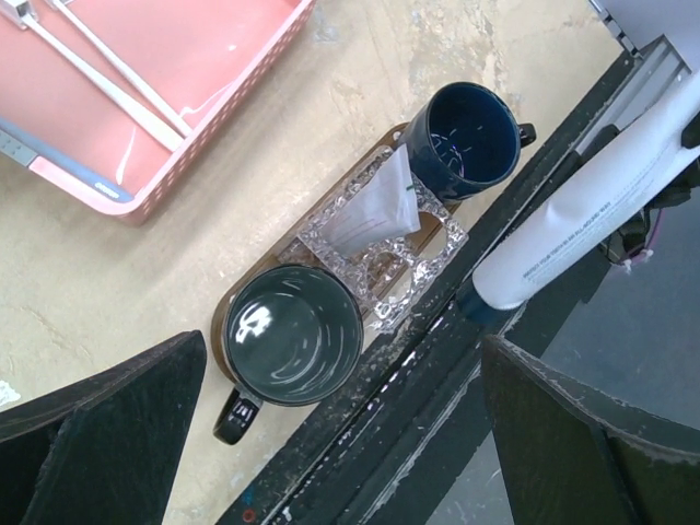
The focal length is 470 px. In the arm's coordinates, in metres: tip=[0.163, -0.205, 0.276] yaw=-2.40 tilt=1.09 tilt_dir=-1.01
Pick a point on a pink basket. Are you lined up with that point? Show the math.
Pink basket: at (199, 46)
Where the gripper would land, going straight down: (252, 358)
Gap right in the image ≈ -0.062 m
Gap up in the image ≈ 0.276 m
Image right, in the arm's axes = (cos(yaw), sin(yaw)) = (cos(-2.40), sin(-2.40)) = (-0.737, -0.675)
Image up, in the arm's axes = (-sin(yaw), cos(yaw)) = (0.675, -0.737)
Move = gap right × image right + gap up × image up = -0.062 × (-0.737, -0.675) + 0.276 × (0.675, -0.737) = (0.232, -0.162) m
Goal = tip + move = (0.163, -0.205) + (0.232, -0.162) = (0.395, -0.367) m
Length of the move = √(0.232² + (-0.162)²) = 0.283 m
Lined up (within 0.02 m)? 0.283 ≥ 0.02, so no
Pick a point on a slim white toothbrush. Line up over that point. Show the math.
Slim white toothbrush: at (144, 117)
Where the gripper would land, going straight down: (252, 358)
Gap right in the image ≈ -0.098 m
Gap up in the image ≈ 0.196 m
Image right, in the arm's axes = (cos(yaw), sin(yaw)) = (cos(-2.40), sin(-2.40)) = (-0.737, -0.675)
Image up, in the arm's axes = (-sin(yaw), cos(yaw)) = (0.675, -0.737)
Move = gap right × image right + gap up × image up = -0.098 × (-0.737, -0.675) + 0.196 × (0.675, -0.737) = (0.205, -0.078) m
Goal = tip + move = (0.163, -0.205) + (0.205, -0.078) = (0.368, -0.283) m
Length of the move = √(0.205² + (-0.078)²) = 0.219 m
Lined up already (within 0.02 m)? 0.219 ≥ 0.02, so no
